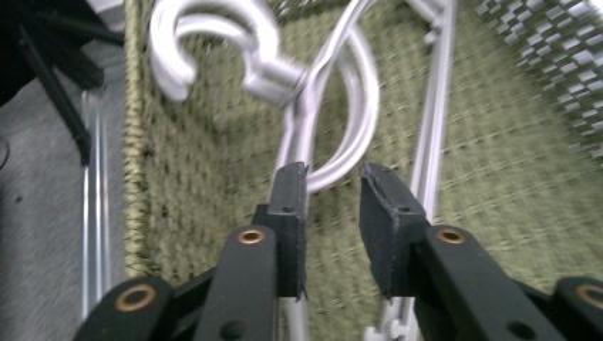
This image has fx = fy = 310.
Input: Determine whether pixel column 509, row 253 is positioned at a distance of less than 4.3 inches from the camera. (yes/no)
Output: no
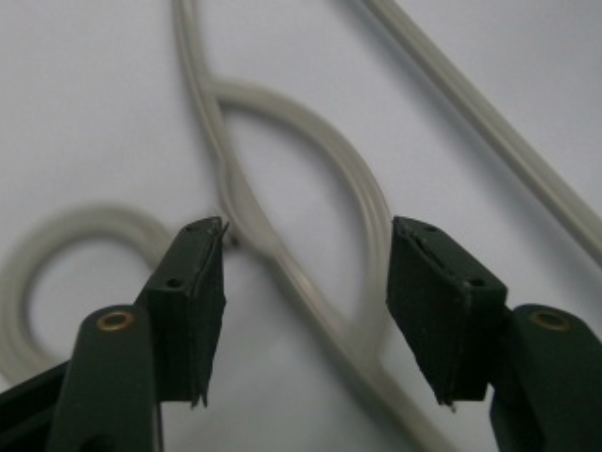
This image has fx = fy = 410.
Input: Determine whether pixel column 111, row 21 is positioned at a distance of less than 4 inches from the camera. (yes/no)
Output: no
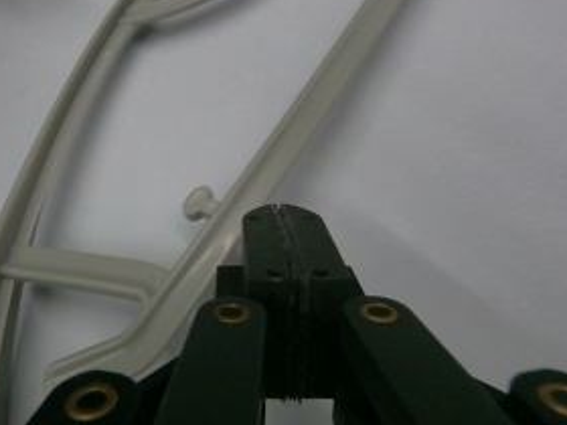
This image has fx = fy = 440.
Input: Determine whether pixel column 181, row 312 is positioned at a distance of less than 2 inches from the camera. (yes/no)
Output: no
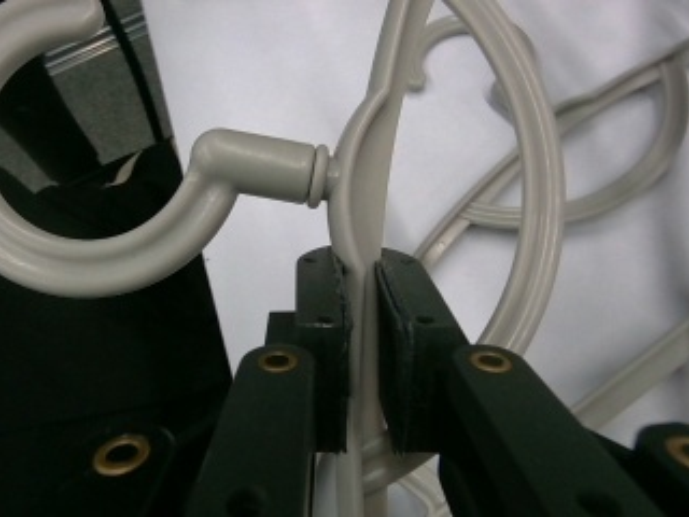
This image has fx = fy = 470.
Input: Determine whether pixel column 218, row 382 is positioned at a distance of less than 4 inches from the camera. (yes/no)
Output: no
